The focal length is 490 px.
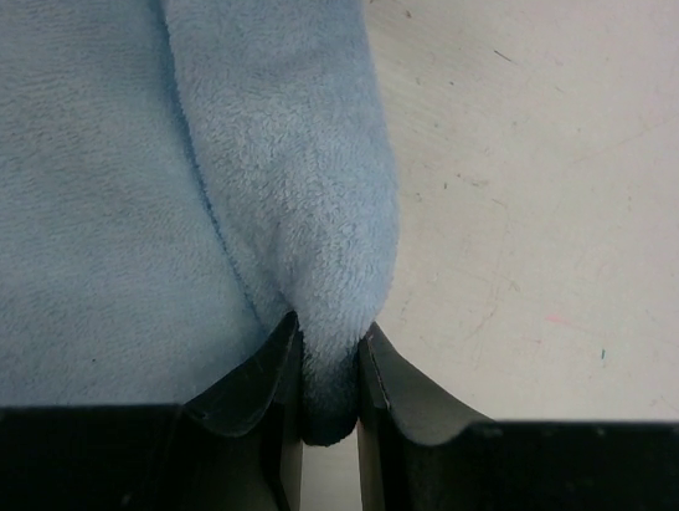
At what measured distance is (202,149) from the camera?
141mm

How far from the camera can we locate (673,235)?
250 millimetres

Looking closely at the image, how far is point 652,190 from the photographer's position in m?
0.245

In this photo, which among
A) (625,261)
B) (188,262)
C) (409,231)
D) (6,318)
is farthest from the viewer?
(625,261)

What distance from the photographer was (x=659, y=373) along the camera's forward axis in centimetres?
24.0

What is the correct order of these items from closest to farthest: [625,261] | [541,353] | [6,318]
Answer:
1. [6,318]
2. [541,353]
3. [625,261]

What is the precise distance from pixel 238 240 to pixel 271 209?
0.018 metres

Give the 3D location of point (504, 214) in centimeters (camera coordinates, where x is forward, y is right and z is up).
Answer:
(20.7, 6.9, 1.7)

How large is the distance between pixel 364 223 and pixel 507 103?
0.377ft

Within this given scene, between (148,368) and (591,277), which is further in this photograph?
(591,277)

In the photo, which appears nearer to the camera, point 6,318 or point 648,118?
point 6,318

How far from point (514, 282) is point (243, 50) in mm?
140

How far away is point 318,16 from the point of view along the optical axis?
0.157 metres

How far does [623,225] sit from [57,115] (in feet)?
0.788

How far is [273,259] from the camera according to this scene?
0.136m

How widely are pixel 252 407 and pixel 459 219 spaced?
140 millimetres

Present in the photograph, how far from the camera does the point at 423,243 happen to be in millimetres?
190

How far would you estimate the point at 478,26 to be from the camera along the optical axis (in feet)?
0.679

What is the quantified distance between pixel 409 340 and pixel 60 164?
130mm

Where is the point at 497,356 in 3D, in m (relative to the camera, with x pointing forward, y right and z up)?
(0.201, 0.065, -0.042)

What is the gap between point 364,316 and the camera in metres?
0.125

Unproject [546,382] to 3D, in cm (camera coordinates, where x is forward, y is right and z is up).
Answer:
(21.1, 9.0, -5.5)
